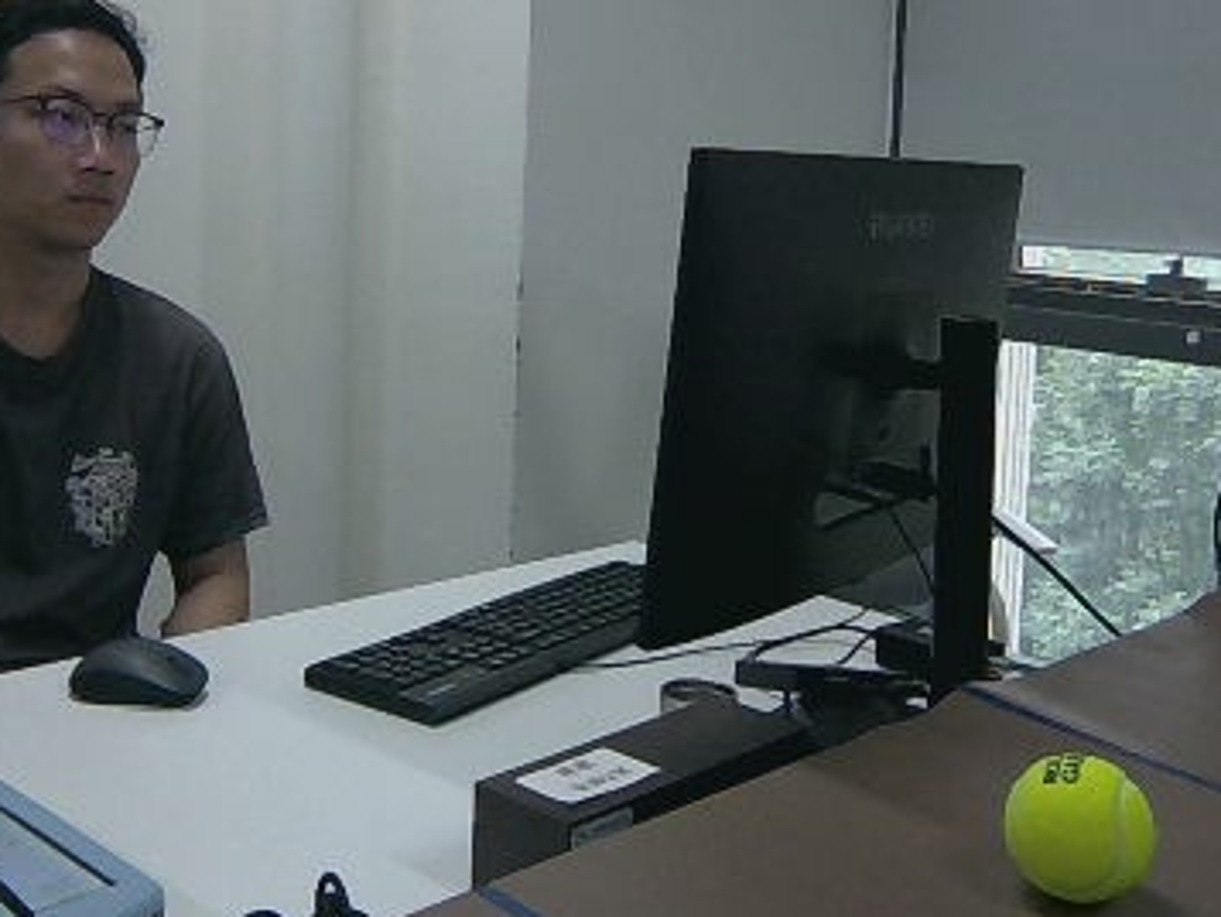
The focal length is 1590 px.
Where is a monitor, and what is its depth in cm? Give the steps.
Pixel: (825, 443)
Opposite edges: (816, 595), (849, 158)
Size in pixels = √((849 - 816)² + (595 - 158)²) = 438 px
True size ≈ 31.1 cm
Depth = focal length × true size / size in pixels = 1590 × 31.1 / 438 = 112.9 cm
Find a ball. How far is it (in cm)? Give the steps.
Pixel: (1079, 812)
Opposite edges: (1003, 828), (1154, 828)
Size in pixels = 1154 - 1003 = 151 px
True size ≈ 6.9 cm
Depth = focal length × true size / size in pixels = 1590 × 6.9 / 151 = 72.7 cm
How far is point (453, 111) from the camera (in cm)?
234.7
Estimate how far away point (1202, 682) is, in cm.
106.4
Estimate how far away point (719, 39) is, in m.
2.554
